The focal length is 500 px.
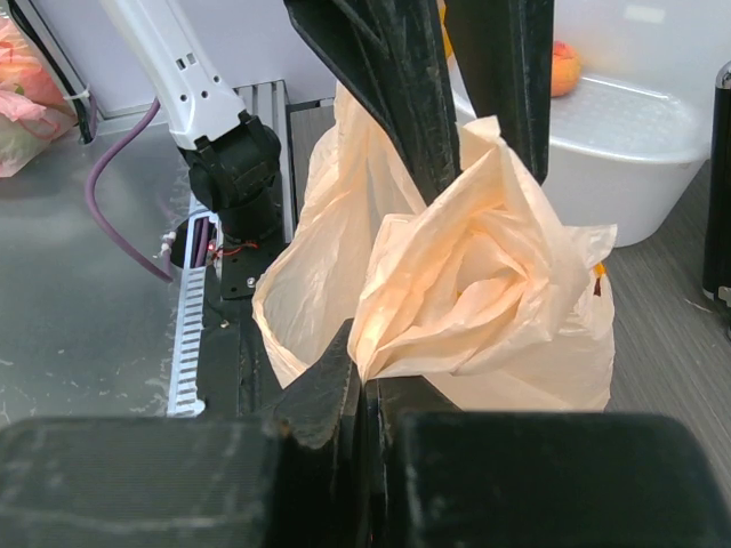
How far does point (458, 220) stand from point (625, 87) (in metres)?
0.688

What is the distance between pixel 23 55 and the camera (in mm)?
697

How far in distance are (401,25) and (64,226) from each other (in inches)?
25.87

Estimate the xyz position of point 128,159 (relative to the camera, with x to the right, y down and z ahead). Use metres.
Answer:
(-0.334, -0.162, 0.699)

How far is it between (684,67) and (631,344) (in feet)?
1.253

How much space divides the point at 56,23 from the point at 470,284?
0.782 meters

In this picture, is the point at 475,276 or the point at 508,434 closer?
the point at 508,434

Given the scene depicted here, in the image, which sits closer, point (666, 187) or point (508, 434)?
point (508, 434)

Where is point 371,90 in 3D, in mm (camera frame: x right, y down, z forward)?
(2, -47, 126)

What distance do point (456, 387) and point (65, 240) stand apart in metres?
0.638

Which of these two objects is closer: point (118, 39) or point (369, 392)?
point (369, 392)

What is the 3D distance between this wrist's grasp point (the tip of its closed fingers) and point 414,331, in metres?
0.054

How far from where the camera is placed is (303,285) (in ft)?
0.613

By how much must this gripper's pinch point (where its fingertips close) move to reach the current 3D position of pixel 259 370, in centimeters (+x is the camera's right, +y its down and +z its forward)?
(-9.9, 7.4, 32.0)

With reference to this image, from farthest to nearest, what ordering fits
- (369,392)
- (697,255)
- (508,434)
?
(697,255), (369,392), (508,434)

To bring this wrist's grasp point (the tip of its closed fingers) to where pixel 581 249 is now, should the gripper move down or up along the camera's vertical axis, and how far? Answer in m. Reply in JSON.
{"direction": "up", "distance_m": 0.022}

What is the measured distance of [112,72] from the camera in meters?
0.721

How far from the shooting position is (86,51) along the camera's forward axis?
693mm

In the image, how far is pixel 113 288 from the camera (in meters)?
0.553

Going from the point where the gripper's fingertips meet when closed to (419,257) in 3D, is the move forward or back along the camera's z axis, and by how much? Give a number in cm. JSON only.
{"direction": "back", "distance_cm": 5.2}

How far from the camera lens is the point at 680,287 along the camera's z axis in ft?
1.544

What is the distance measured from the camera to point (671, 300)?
1.519ft

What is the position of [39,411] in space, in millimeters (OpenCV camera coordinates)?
(-309, 131, 469)

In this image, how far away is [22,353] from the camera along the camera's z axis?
0.514 metres

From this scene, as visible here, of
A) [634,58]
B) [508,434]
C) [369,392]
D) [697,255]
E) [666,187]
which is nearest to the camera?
[508,434]

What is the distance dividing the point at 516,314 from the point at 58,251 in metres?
0.646

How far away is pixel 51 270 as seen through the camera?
582 millimetres
